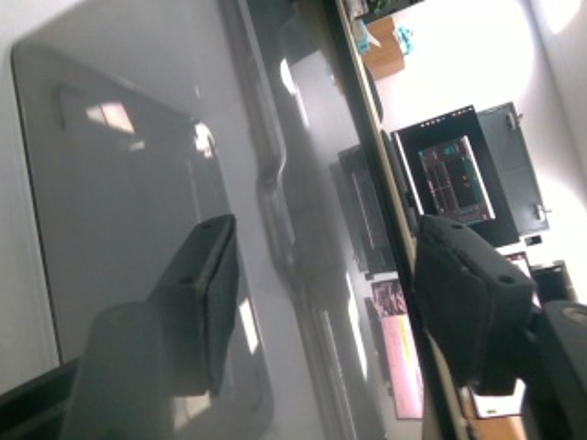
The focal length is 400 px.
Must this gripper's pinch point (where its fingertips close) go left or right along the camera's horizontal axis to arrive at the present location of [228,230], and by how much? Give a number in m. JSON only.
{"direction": "left", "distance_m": 0.025}

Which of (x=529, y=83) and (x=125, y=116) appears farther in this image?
(x=529, y=83)

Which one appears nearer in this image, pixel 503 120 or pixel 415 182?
pixel 415 182

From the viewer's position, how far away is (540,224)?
12.745ft

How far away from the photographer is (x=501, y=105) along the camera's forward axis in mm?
3947

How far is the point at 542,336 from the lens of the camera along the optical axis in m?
0.061

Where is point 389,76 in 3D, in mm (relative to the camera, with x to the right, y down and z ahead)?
(1032, -1544, 4263)

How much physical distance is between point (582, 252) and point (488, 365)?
181.36 inches

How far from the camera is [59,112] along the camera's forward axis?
17.6cm

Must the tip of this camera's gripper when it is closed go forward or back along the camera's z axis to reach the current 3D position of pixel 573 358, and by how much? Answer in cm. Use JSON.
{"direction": "back", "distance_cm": 6.0}

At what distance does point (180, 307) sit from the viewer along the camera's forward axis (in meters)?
0.072

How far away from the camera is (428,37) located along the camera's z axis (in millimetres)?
4134

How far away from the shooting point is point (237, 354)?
10.28 inches

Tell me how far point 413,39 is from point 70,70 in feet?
15.080

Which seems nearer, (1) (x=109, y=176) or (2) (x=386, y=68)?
(1) (x=109, y=176)

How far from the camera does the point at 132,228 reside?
0.201 m

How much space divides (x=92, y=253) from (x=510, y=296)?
162 millimetres

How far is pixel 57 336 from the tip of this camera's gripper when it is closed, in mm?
107

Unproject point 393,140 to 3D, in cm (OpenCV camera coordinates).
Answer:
(44.6, -35.6, 177.7)

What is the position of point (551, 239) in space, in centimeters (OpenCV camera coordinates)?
(251.1, 18.9, 386.5)

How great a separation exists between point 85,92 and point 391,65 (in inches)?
176.88

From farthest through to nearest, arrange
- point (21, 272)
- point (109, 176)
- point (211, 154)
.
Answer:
point (211, 154), point (109, 176), point (21, 272)

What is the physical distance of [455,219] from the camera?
5.520 feet

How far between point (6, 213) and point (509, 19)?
4.818m

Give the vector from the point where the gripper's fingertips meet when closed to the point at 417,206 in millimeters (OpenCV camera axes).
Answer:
(531, -66, 1625)

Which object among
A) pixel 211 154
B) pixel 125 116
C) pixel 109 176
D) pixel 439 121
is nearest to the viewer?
pixel 109 176

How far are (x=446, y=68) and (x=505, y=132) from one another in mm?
881
